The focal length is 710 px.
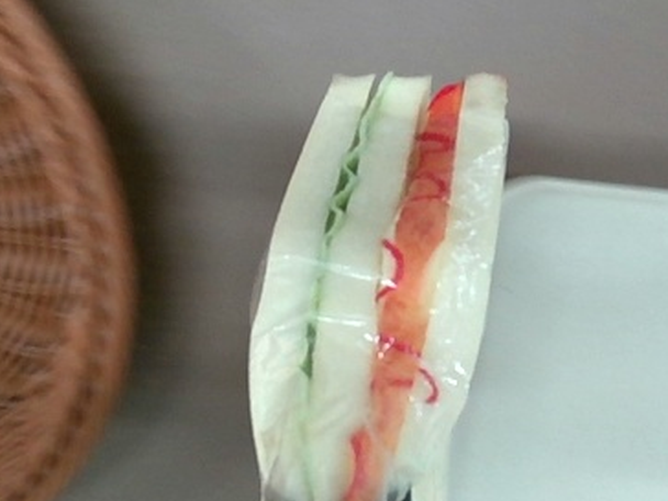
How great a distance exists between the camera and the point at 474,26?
278 mm

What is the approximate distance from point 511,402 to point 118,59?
223 millimetres

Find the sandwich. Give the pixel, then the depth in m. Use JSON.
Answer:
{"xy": [378, 360], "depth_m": 0.142}

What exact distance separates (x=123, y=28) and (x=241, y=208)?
3.31 inches

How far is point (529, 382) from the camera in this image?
316 mm

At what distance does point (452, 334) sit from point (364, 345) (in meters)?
0.019

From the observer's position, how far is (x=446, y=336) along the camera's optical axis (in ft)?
0.483

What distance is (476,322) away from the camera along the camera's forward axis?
15.1 cm

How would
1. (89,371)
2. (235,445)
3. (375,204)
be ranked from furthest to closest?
(235,445), (89,371), (375,204)

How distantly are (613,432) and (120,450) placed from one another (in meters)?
0.232

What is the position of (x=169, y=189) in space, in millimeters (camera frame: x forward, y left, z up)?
(308, 68, 25)

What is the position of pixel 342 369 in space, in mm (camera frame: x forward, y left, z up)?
(140, -2, -23)

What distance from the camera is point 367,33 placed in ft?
0.929

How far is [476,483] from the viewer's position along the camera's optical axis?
33.3 centimetres

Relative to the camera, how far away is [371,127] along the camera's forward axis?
175mm

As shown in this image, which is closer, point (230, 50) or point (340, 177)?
point (340, 177)

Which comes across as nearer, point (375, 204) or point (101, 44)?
point (375, 204)

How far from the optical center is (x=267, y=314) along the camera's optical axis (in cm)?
14.7
